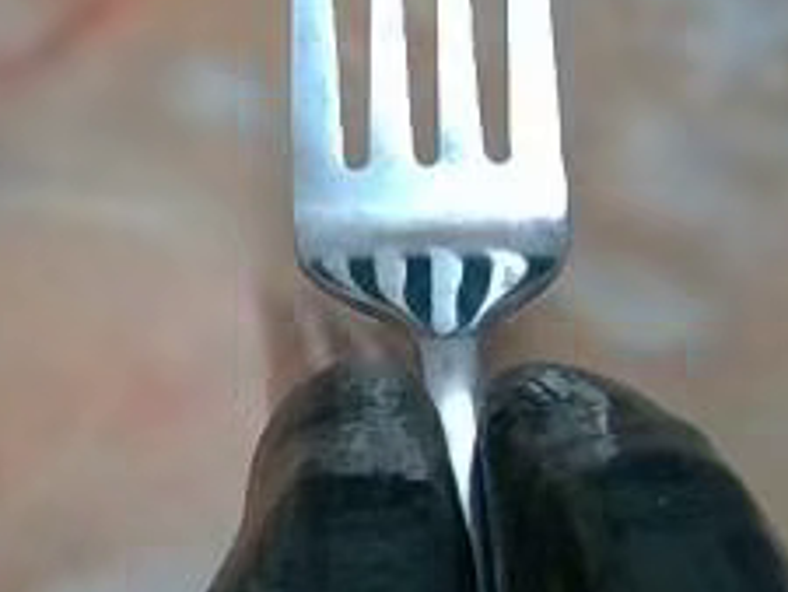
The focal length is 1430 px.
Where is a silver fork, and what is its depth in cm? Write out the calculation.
Location: (436, 246)
Opposite edges: (297, 188), (566, 172)
Apparent size = sqrt((566 - 297)^2 + (188 - 172)^2) = 269 px
True size ≈ 2.7 cm
Depth = focal length * true size / apparent size = 1430 * 2.7 / 269 = 14.4 cm
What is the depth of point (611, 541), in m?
0.072
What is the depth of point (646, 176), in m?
0.144
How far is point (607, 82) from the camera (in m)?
0.154
